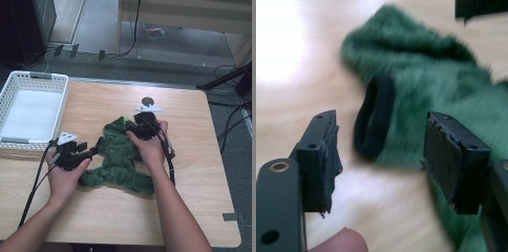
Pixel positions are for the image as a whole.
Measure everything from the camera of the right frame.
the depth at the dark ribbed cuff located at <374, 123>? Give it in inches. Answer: 5.1 in
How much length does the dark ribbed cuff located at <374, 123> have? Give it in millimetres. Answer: 50 mm
